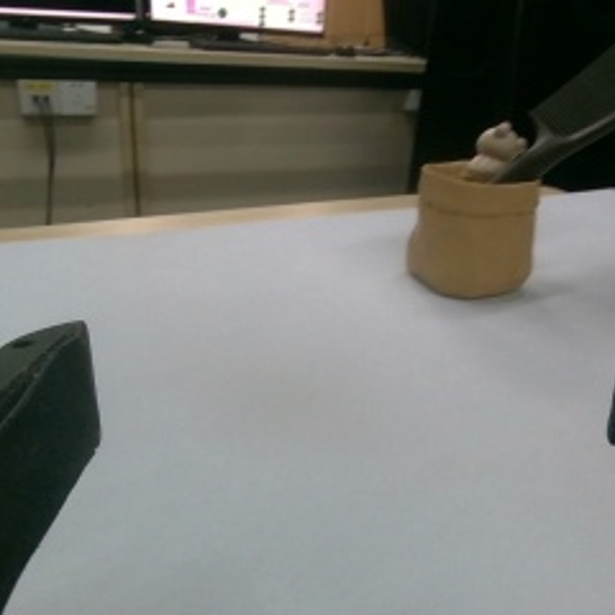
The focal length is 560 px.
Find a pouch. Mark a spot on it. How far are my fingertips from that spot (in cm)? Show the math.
Where the fingertips would meet: at (345, 344), depth ≈ 11.4 cm
Pouch: at (472, 231), depth ≈ 34.5 cm
Ahead = object depth - fingertip depth = 34.5 - 11.4 = 23.1 cm
Right of the fingertips ≈ 9.9 cm
Down from the fingertips ≈ -5.5 cm
Total distance = √(ahead² + right² + down²) = √(23.1² + 9.9² + (-5.5)²) = 25.7 cm
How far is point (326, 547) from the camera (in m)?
0.19
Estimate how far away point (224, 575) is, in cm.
17.7
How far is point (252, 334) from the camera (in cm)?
31.0
